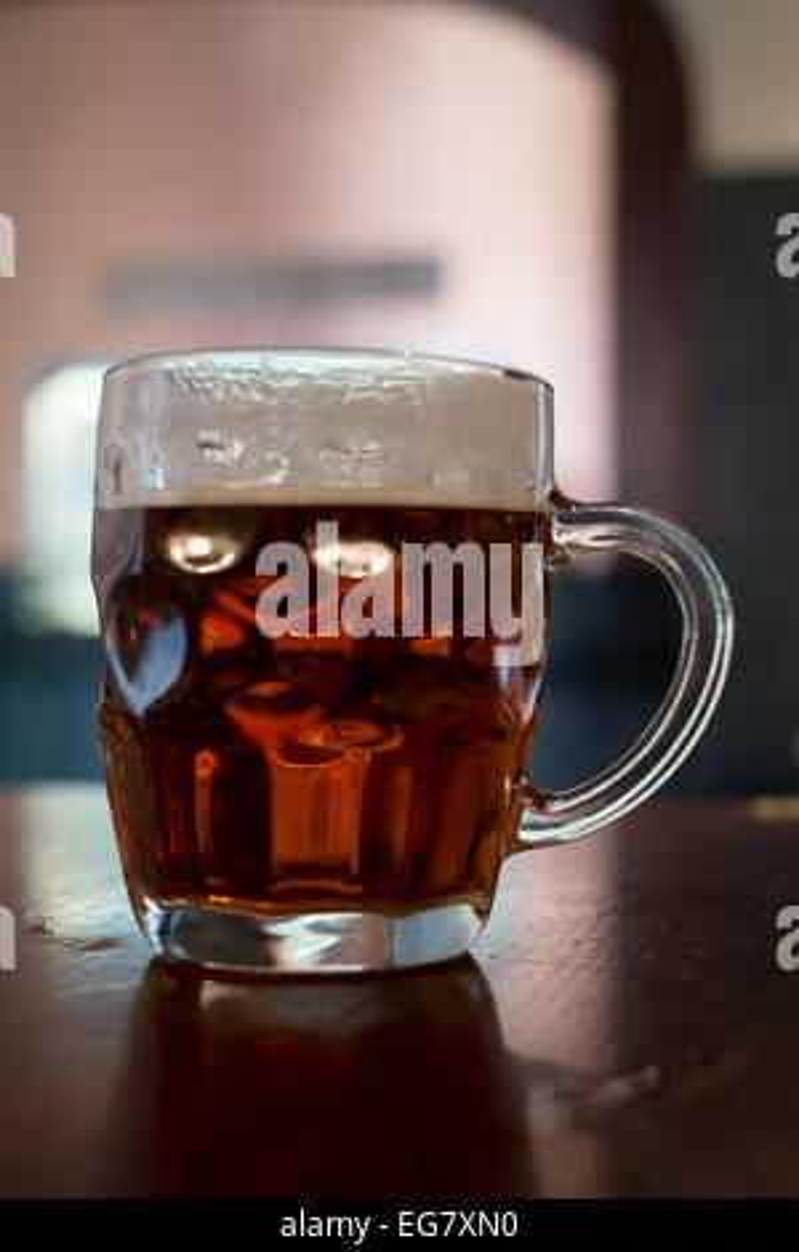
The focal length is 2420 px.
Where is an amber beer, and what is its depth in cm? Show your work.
Pixel: (302, 717)
Opposite edges: (99, 600), (510, 835)
Size in the image = √((510 - 99)² + (835 - 600)²) = 473 px
Real size ≈ 9.8 cm
Depth = focal length × real size / size in the image = 2420 × 9.8 / 473 = 50.1 cm
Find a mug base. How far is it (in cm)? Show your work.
Pixel: (307, 939)
Opposite edges: (145, 936), (475, 939)
Size in the image = √((475 - 145)² + (939 - 936)²) = 330 px
Real size ≈ 6.7 cm
Depth = focal length × real size / size in the image = 2420 × 6.7 / 330 = 49.1 cm
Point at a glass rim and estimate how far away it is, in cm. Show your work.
Pixel: (328, 350)
Opposite edges: (110, 366), (552, 387)
Size in the image = √((552 - 110)² + (387 - 366)²) = 442 px
Real size ≈ 9.2 cm
Depth = focal length × real size / size in the image = 2420 × 9.2 / 442 = 50.4 cm
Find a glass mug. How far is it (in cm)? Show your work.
Pixel: (350, 648)
Opposite edges: (339, 968), (355, 355)
Size in the image = √((355 - 339)² + (968 - 355)²) = 613 px
Real size ≈ 12.7 cm
Depth = focal length × real size / size in the image = 2420 × 12.7 / 613 = 50.1 cm
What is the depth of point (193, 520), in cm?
49.9
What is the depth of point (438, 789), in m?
0.509
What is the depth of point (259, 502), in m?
0.492
